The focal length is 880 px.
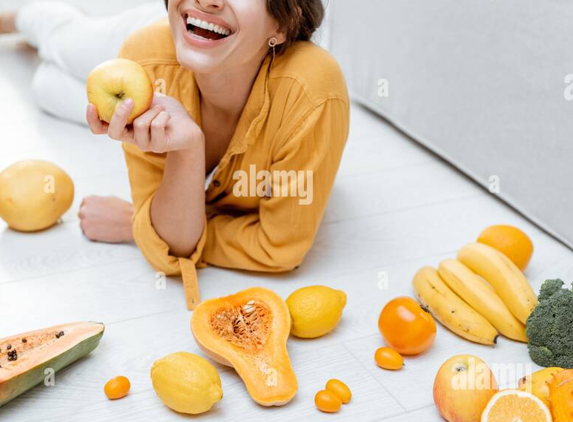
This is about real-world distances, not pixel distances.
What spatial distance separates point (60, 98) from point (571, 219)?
1240 millimetres

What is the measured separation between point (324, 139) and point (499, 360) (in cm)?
46

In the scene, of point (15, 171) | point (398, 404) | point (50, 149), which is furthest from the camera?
point (50, 149)

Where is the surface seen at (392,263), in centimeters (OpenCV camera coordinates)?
(20, 10, 166)

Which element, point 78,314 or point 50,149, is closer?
point 78,314

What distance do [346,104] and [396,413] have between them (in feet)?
1.80

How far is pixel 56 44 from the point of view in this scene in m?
2.23

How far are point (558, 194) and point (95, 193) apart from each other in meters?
0.94

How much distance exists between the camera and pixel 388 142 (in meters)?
2.19

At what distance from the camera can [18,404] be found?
124cm

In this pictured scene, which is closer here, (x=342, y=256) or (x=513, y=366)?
(x=513, y=366)

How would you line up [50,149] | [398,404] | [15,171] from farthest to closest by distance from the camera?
[50,149] > [15,171] > [398,404]

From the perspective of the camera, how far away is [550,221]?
175cm

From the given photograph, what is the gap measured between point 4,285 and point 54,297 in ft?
0.32

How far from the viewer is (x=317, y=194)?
1533 millimetres

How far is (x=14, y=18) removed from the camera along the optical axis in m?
2.52

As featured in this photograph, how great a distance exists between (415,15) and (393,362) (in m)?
0.96

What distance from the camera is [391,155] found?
212 centimetres

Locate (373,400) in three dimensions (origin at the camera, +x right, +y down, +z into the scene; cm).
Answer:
(13, 28, 129)

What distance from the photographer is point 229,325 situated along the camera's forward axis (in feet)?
4.43

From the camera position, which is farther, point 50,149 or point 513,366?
point 50,149

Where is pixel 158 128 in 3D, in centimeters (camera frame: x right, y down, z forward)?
(-19, -12, 133)

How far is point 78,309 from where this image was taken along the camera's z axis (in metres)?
1.46
